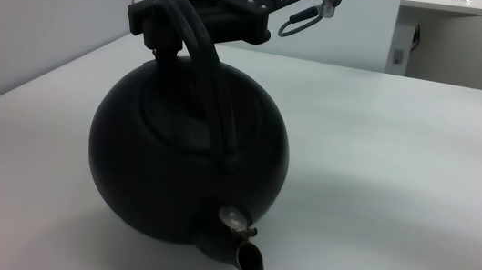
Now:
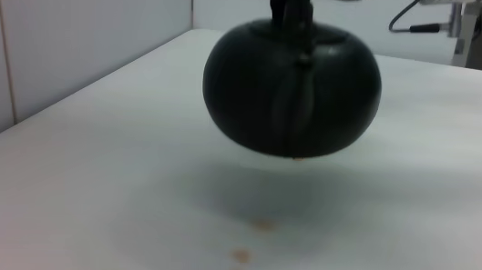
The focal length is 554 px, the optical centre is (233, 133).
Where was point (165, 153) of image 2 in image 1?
hidden
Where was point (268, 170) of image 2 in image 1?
hidden
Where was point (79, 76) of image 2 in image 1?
[10, 77]
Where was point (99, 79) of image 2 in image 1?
[32, 80]
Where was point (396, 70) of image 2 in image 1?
[332, 76]
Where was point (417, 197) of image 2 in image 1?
[344, 198]
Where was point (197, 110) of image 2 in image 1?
hidden
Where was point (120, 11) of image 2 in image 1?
[55, 11]
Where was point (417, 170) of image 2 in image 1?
[346, 172]
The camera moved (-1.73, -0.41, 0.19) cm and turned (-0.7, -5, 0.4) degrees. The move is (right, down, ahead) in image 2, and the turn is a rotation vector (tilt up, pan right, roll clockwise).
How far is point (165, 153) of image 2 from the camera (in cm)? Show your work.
Same point in image 1: hidden, so can't triangulate
Estimated depth ≈ 51.4 cm
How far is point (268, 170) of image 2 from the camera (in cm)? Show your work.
Same point in image 1: hidden, so can't triangulate
Estimated depth ≈ 49.3 cm
